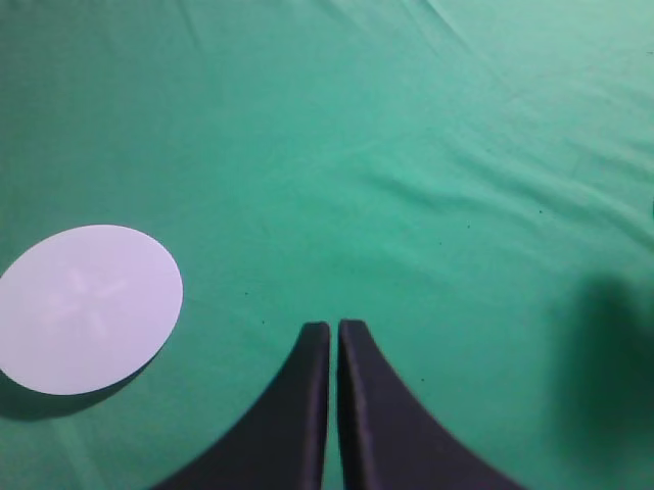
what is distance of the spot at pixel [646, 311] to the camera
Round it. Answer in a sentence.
The spot at pixel [646, 311] appears at a camera distance of 32 cm.
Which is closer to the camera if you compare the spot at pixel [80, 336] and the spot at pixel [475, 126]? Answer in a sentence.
Between the spot at pixel [475, 126] and the spot at pixel [80, 336], the nearer to the camera turns out to be the spot at pixel [80, 336].
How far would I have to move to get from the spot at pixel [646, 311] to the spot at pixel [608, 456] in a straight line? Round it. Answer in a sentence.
Measured point to point, the spot at pixel [646, 311] and the spot at pixel [608, 456] are 10 cm apart.
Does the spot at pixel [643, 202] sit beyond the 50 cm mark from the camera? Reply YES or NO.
NO
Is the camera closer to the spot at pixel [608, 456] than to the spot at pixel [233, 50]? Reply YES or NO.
YES
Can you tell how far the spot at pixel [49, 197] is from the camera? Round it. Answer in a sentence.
Measured from the camera, the spot at pixel [49, 197] is 39 cm away.
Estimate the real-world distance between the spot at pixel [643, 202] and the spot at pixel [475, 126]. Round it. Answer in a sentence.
A straight line from the spot at pixel [643, 202] to the spot at pixel [475, 126] would be 13 cm long.
